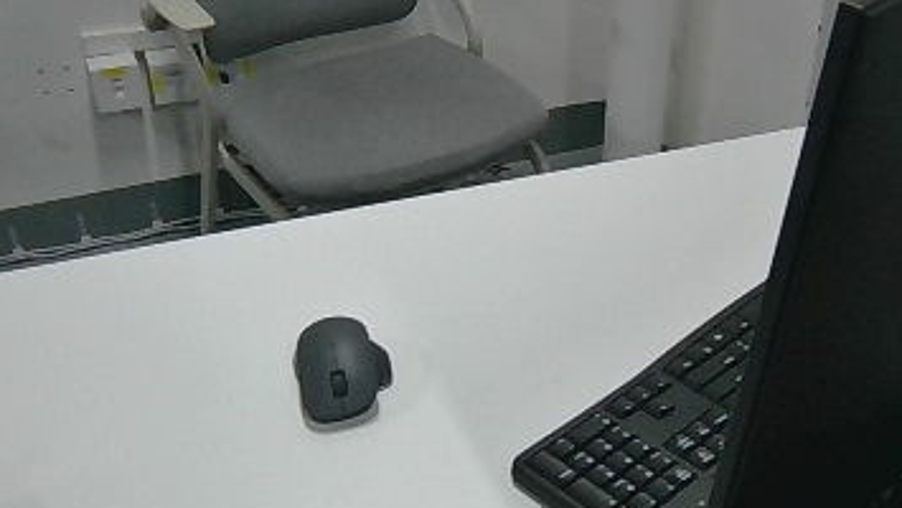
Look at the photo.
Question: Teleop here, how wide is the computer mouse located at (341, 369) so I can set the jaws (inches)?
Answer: 2.7 in

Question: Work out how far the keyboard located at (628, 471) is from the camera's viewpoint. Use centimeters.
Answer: 80.9 cm

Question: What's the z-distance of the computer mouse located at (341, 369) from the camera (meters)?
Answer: 0.870 m

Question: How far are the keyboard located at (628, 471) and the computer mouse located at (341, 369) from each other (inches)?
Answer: 9.0 in

